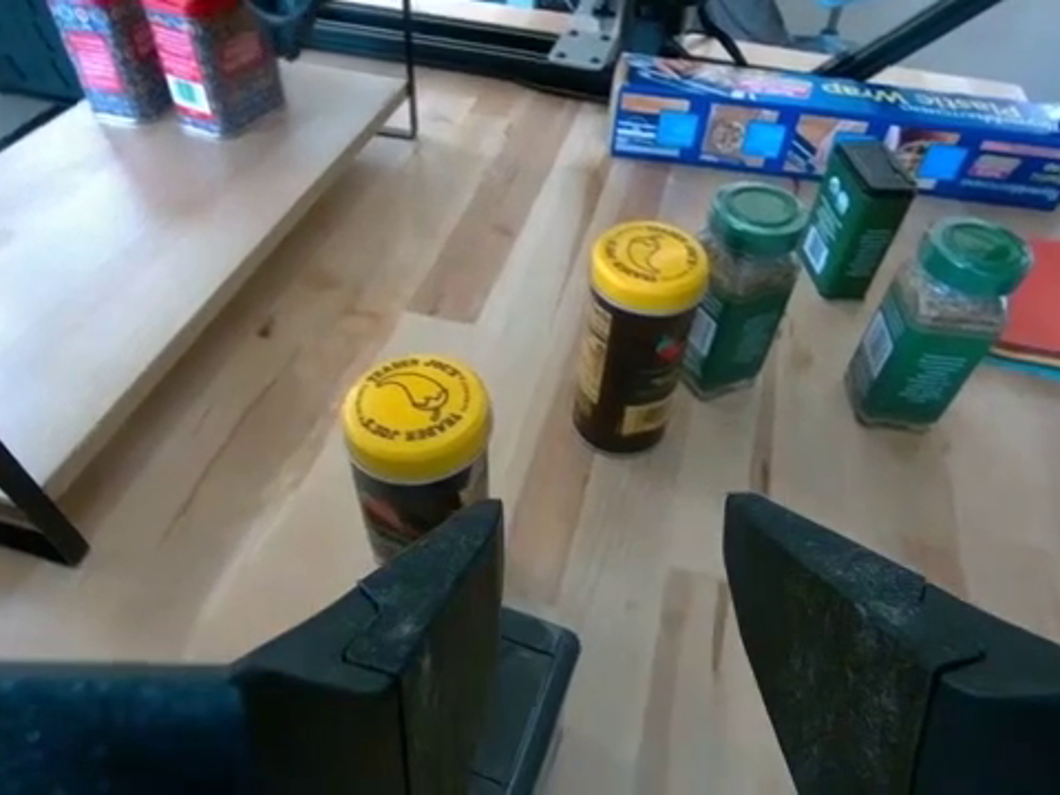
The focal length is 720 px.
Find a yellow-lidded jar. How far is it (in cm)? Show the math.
Position in the image: (418, 438)
Opposite edges: (352, 470), (489, 436)
Size in the image = sqrt((489 - 352)^2 + (470 - 436)^2) = 141 px
Real size: about 4.6 cm
Distance = focal length * real size / size in the image = 720 * 4.6 / 141 = 23.5 cm
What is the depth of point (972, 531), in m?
0.34
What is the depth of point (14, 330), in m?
0.34
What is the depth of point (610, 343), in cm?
31.2
